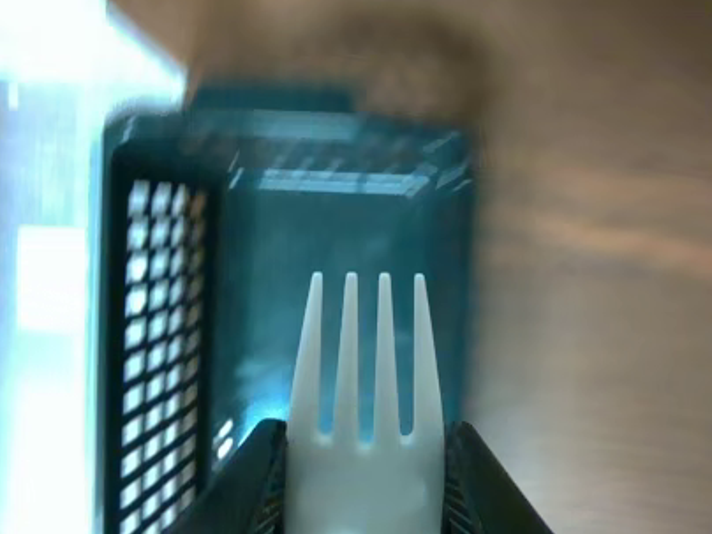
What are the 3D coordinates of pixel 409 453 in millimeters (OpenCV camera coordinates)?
(8, 29, 90)

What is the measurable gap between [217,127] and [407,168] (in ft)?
0.32

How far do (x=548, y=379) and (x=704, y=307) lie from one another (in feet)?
0.24

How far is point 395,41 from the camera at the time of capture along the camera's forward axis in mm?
259

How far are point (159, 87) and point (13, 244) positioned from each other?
0.369ft

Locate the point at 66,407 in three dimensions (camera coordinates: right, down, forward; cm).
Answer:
(-14.9, 7.2, 29.5)

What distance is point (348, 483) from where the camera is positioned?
0.294 feet

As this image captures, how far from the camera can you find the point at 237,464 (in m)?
0.08

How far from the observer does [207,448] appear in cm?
27.9

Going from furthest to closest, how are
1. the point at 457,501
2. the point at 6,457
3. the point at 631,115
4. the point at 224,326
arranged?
the point at 6,457 > the point at 224,326 > the point at 631,115 > the point at 457,501

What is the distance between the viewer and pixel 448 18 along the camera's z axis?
0.838 feet

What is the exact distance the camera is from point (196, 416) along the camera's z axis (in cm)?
27.0

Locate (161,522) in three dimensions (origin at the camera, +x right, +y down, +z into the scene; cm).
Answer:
(-8.4, 11.0, 24.7)

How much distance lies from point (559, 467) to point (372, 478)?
206mm

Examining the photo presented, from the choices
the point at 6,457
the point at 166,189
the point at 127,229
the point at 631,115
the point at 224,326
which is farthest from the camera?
the point at 6,457

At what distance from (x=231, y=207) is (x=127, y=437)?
0.11 metres

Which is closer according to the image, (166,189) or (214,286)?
(166,189)

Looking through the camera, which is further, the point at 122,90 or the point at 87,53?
the point at 122,90

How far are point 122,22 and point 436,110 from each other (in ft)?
0.52

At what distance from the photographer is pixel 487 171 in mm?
258

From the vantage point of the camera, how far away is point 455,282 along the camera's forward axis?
261 mm

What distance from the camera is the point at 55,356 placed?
11.56 inches

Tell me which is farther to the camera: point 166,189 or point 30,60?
point 30,60
